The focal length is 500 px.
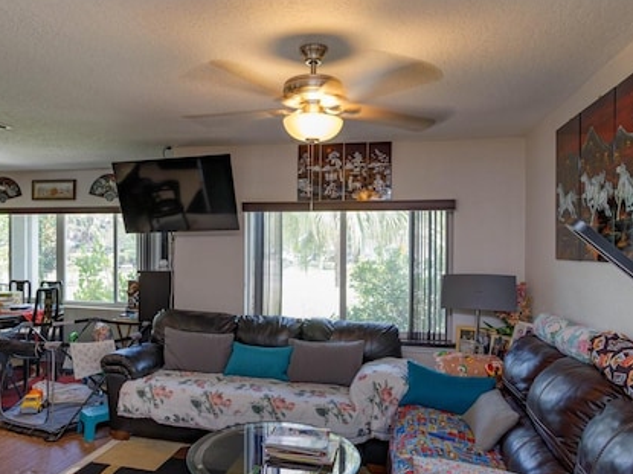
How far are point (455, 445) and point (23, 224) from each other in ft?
20.3

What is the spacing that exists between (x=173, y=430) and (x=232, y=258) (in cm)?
175

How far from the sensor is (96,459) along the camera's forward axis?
10.7 ft

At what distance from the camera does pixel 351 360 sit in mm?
3858

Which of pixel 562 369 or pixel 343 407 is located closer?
pixel 562 369

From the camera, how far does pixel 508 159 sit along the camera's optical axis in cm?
454

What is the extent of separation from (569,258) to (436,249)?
1.47m

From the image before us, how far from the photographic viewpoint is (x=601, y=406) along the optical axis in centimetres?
205

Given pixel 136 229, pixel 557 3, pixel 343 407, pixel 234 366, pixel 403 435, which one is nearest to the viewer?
pixel 557 3

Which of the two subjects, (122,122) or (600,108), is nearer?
(600,108)

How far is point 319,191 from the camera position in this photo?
474 cm

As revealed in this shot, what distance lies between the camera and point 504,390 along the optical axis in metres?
3.19

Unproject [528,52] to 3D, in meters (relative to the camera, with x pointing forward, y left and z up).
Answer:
(2.66, -1.05, 0.91)

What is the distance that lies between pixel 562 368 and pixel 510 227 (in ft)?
7.24

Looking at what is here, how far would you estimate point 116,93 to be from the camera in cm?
317

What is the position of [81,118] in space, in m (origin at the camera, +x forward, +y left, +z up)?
(3.74, 1.78, 0.90)

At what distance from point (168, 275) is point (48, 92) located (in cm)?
234

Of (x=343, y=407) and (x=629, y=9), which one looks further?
(x=343, y=407)

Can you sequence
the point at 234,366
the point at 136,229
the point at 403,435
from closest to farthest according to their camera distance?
the point at 403,435 → the point at 234,366 → the point at 136,229

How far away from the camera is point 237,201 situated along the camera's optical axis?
16.0 feet

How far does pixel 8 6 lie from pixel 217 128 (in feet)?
6.92

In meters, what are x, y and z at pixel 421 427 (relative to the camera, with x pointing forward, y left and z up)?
(2.88, -0.59, -1.09)

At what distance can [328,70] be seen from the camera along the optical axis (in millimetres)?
2834
